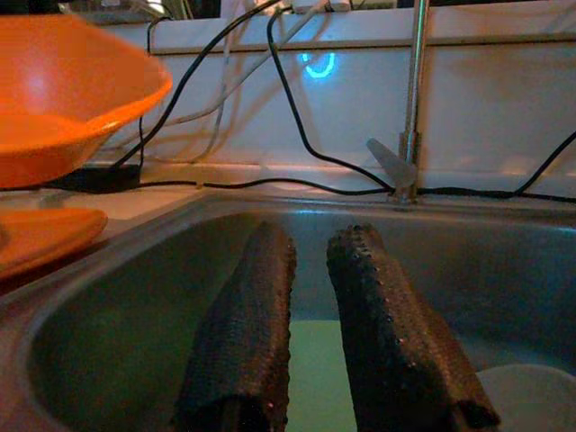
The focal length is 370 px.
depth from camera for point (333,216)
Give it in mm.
440 millimetres
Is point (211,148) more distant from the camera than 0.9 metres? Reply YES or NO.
NO
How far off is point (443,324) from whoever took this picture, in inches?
2.5 inches
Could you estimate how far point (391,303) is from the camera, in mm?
65 millimetres
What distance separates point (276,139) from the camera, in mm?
536 millimetres
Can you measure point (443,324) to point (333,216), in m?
0.378 metres
